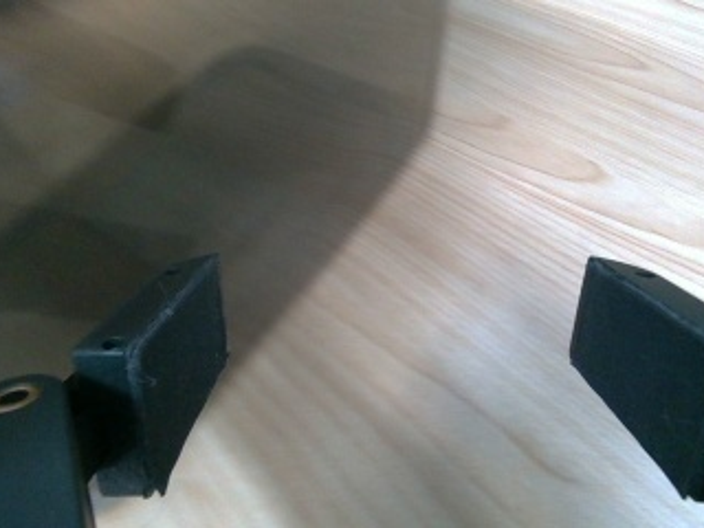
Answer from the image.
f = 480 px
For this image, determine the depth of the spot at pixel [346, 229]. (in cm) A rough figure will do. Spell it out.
Seventeen centimetres
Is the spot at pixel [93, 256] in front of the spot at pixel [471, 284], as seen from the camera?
No
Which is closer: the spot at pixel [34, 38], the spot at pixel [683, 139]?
The spot at pixel [683, 139]
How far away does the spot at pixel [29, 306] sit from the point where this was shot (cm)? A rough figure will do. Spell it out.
Seventeen centimetres
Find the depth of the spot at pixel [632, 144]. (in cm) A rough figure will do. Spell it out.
Eighteen centimetres
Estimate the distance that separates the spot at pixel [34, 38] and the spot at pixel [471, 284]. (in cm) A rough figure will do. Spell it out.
Twenty-nine centimetres
